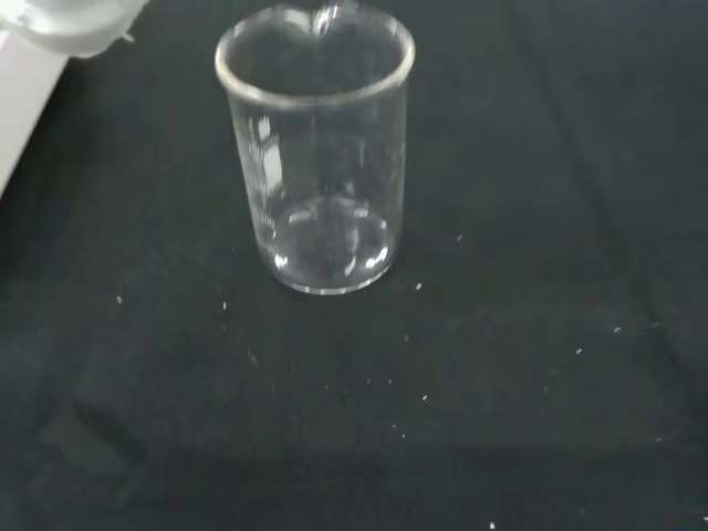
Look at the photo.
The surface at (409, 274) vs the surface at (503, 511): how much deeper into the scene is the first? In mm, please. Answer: 68 millimetres
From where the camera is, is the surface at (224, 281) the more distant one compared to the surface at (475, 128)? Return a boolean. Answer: False
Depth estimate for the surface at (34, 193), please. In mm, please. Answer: 328 millimetres
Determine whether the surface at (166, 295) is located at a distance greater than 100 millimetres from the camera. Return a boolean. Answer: True
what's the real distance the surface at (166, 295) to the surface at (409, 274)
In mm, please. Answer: 103 millimetres
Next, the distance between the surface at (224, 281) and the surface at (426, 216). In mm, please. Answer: 97 millimetres
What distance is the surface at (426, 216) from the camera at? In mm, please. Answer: 312 millimetres
